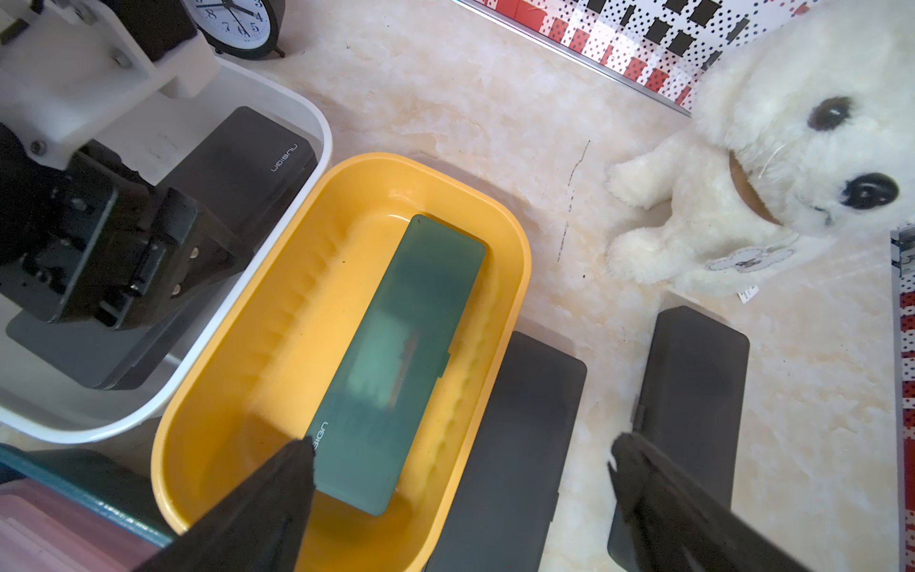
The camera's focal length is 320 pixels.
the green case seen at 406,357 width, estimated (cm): 6.8
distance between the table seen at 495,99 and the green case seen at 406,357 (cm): 28.4
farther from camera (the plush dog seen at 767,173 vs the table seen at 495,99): table
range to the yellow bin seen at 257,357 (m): 0.227
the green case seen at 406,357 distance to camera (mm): 237
